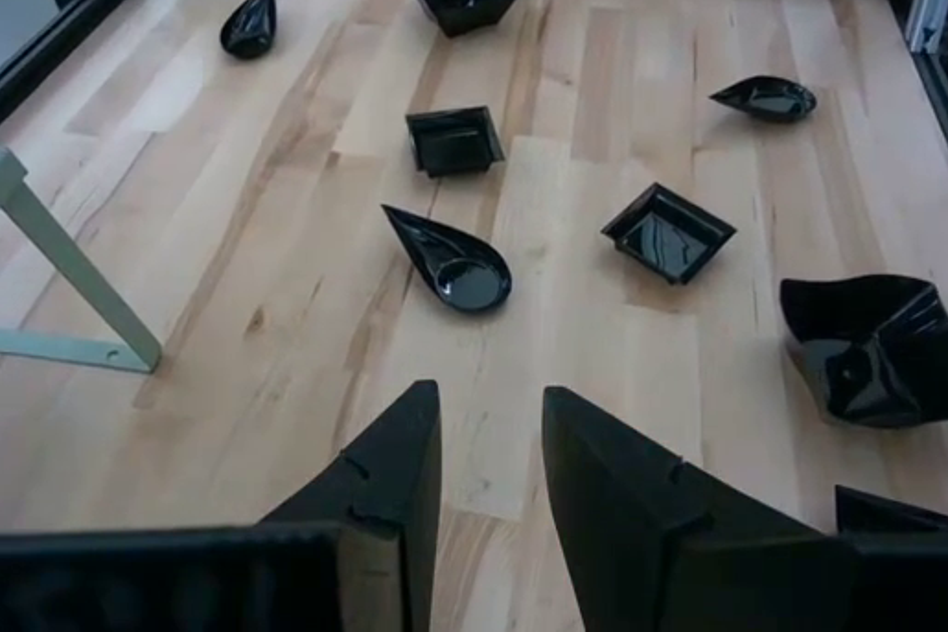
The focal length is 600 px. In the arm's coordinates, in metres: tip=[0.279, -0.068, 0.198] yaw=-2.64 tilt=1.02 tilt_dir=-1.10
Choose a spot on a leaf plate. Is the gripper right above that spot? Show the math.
Leaf plate: at (448, 262)
Spot straight below the gripper: (445, 625)
Error right in the image ≈ 0.001 m
Error up in the image ≈ 0.195 m
Image right, in the arm's axes = (cos(yaw), sin(yaw)) = (cos(-2.64), sin(-2.64)) = (-0.877, -0.481)
Image up, in the arm's axes = (-sin(yaw), cos(yaw)) = (0.481, -0.877)
Move = error right × image right + error up × image up = 0.001 × (-0.877, -0.481) + 0.195 × (0.481, -0.877) = (0.093, -0.171) m
Target = tip + move = (0.279, -0.068) + (0.093, -0.171) = (0.372, -0.239) m
Length of the move = √(0.093² + (-0.171)²) = 0.195 m
Lined up (within 0.02 m)? 0.195 ≥ 0.02, so no
